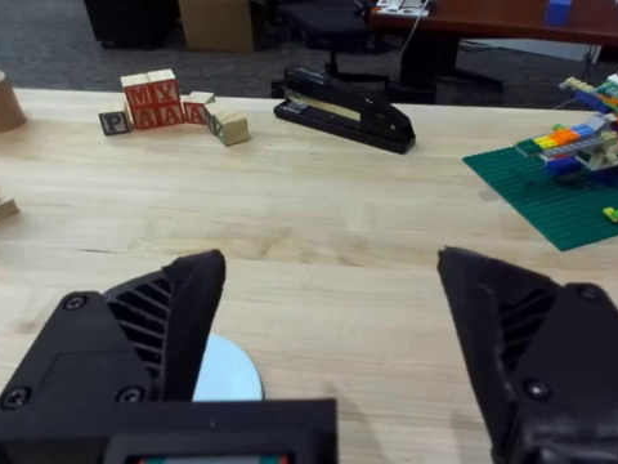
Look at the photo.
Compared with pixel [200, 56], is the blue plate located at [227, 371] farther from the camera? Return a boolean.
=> false
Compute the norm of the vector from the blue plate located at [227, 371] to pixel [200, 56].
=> The blue plate located at [227, 371] and pixel [200, 56] are 312.8 centimeters apart.
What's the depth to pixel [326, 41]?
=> The estimated depth of pixel [326, 41] from the camera is 202.9 centimeters.
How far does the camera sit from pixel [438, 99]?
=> The picture puts pixel [438, 99] at a depth of 252.2 centimeters.
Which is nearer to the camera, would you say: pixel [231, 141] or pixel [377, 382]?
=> Between pixel [231, 141] and pixel [377, 382], the one closer to the camera is pixel [377, 382].
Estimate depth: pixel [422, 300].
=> The z-distance from the camera to pixel [422, 300] is 36.9 centimeters.
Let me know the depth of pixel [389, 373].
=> The z-distance from the camera to pixel [389, 373] is 32.1 centimeters.
